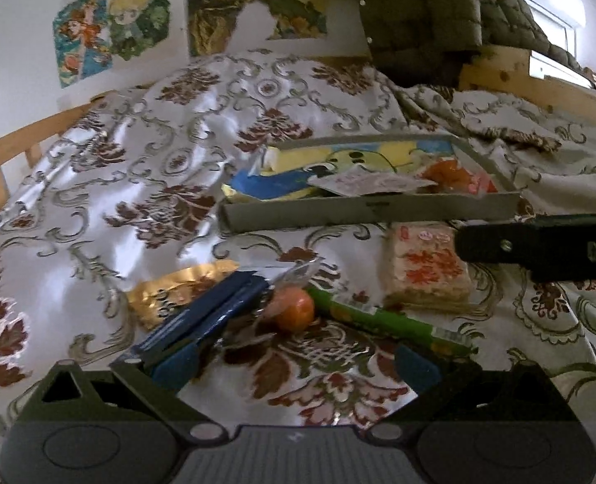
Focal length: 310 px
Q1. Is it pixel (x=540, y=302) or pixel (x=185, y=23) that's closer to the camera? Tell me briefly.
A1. Looks like pixel (x=540, y=302).

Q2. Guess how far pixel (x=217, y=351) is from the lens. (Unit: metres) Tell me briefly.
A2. Approximately 0.187 m.

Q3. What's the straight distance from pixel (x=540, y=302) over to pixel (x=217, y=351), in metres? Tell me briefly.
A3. Roughly 0.243 m.

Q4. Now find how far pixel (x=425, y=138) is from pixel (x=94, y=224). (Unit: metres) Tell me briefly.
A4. Around 0.547 m, point to point.

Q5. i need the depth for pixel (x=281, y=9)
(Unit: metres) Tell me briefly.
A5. Estimated at 0.941 m.

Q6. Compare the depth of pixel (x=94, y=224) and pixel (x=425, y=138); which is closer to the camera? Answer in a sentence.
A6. Pixel (x=94, y=224) is nearer.

